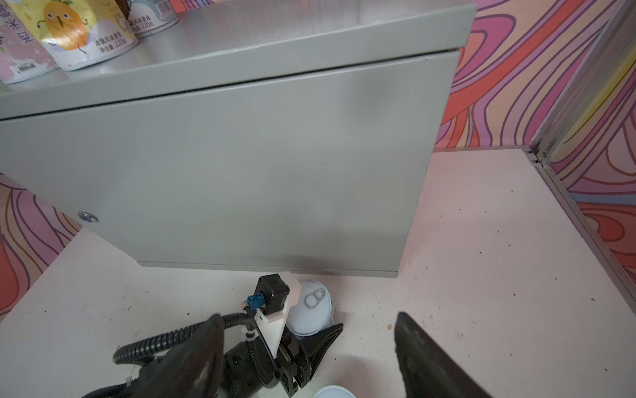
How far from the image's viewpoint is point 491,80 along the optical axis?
45.6 centimetres

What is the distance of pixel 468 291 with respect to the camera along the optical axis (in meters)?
0.35

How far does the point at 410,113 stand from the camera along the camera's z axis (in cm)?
17.0

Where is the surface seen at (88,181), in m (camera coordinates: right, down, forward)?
(-0.277, -0.020, 0.286)

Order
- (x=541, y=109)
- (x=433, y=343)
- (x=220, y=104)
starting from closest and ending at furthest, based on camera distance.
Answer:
(x=433, y=343)
(x=220, y=104)
(x=541, y=109)

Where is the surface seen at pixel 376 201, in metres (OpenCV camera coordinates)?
(0.079, 0.004, 0.247)

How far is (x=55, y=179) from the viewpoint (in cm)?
29.2

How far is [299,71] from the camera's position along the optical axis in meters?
0.16

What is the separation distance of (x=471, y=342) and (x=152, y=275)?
1.916 ft

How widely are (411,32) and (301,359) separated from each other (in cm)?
32.8

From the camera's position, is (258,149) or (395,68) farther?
(258,149)

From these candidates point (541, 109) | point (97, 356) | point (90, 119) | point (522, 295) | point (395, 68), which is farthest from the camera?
point (541, 109)

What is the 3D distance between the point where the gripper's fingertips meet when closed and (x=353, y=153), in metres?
0.15

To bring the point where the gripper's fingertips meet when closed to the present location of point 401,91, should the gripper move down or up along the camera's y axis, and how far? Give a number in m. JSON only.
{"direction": "up", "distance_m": 0.121}

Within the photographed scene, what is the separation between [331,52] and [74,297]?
677mm

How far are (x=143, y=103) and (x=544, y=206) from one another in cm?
63.1

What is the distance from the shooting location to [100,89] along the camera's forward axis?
186 mm

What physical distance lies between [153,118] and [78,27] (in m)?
0.10

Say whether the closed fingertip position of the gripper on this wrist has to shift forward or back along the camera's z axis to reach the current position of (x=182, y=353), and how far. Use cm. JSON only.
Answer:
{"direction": "back", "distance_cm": 2.3}

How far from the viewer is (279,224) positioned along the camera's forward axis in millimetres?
304

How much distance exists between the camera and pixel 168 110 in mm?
194

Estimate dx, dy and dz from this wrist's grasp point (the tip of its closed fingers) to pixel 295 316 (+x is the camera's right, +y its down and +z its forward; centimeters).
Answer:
(-1.1, 10.5, 21.7)

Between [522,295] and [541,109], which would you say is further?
[541,109]

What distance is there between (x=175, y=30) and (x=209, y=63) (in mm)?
138

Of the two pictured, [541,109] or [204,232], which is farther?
[541,109]

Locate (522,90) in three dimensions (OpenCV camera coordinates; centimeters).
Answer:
(44.9, -20.7, 45.7)

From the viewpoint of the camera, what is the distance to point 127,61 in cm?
19.3
